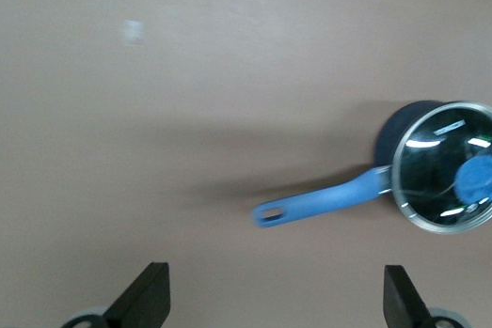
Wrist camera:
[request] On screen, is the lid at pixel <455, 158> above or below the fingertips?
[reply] Above.
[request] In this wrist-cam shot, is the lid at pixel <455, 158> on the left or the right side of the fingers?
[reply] Right.
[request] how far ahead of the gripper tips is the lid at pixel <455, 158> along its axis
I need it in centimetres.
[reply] 28.9 cm.
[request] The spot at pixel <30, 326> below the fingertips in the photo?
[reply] Yes.
